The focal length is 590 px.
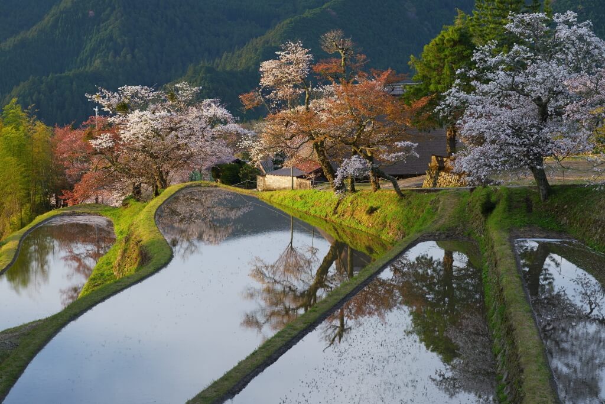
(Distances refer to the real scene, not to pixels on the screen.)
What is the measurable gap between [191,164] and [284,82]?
8.09 metres

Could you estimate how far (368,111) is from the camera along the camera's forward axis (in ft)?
82.0

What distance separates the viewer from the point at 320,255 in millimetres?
20812

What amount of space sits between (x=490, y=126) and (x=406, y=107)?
9011 millimetres

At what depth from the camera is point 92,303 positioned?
47.2 feet

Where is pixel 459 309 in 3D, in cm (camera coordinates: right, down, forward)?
(345, 236, 1295)

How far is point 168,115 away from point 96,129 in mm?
5249

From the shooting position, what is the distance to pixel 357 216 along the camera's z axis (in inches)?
1018

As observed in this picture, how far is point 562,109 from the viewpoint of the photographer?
17500 millimetres

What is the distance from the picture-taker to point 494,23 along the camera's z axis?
33250 mm

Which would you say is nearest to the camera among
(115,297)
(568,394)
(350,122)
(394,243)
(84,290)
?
(568,394)

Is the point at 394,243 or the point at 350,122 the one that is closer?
the point at 394,243

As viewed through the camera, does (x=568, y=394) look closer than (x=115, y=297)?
Yes

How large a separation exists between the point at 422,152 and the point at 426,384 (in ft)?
90.8

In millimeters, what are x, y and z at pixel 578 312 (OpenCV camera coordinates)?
(5419, 2172, 11625)

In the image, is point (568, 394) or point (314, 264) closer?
point (568, 394)

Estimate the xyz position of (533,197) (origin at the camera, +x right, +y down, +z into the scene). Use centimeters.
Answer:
(757, -16, 1941)

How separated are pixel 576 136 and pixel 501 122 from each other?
2.19 m

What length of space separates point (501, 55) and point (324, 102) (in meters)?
12.9

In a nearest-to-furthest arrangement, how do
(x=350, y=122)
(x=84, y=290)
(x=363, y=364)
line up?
1. (x=363, y=364)
2. (x=84, y=290)
3. (x=350, y=122)

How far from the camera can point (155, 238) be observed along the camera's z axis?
22047 millimetres

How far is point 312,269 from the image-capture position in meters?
18.8

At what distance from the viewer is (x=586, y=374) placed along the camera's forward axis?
9.02 metres
